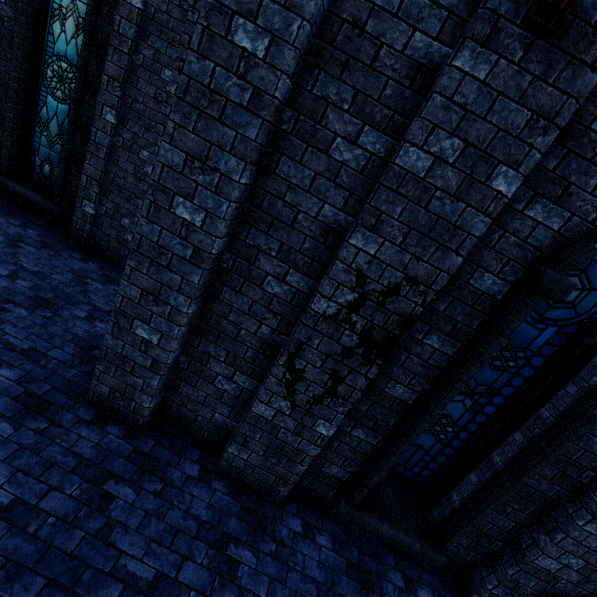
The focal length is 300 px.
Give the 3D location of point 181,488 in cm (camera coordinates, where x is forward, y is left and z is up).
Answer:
(356, 139, -226)

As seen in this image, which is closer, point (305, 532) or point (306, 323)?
point (306, 323)

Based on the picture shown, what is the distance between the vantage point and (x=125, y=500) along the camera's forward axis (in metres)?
3.20

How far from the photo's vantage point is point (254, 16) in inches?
90.7

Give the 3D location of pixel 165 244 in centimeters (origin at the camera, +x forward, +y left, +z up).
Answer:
(302, 135, 54)

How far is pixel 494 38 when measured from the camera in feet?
6.98

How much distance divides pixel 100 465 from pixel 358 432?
9.89 feet

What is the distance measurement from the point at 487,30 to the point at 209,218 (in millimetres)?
2585

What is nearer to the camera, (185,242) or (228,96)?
(228,96)

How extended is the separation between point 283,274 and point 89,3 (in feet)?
21.7

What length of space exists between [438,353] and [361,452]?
5.46 ft

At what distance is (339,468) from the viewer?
13.0ft

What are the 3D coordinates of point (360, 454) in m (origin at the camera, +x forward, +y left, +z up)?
(3.83, -0.80, -2.01)

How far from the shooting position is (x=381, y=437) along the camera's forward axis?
3.70m

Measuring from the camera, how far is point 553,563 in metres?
3.55

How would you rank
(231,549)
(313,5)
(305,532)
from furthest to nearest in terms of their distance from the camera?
(305,532) > (231,549) > (313,5)

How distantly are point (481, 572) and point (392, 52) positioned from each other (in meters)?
6.16

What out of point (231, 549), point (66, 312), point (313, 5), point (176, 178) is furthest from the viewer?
point (66, 312)

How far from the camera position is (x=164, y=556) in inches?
116

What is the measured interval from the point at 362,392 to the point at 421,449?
178 cm

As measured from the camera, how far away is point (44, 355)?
4.16 m

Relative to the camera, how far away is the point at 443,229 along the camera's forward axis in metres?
2.58
